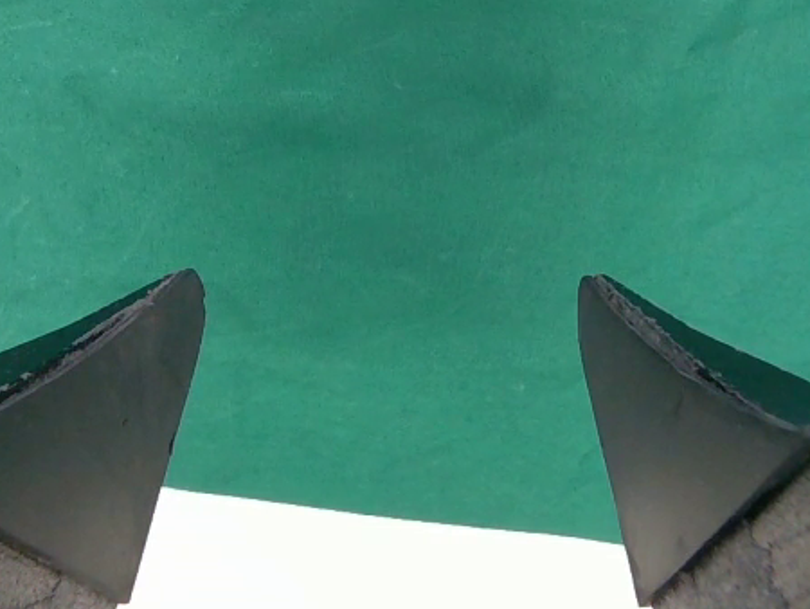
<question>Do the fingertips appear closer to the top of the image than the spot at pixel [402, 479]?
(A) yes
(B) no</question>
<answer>(A)</answer>
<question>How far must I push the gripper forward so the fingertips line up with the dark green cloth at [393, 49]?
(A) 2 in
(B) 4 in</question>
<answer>(B)</answer>
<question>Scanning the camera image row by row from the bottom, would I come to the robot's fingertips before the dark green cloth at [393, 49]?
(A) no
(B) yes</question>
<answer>(B)</answer>
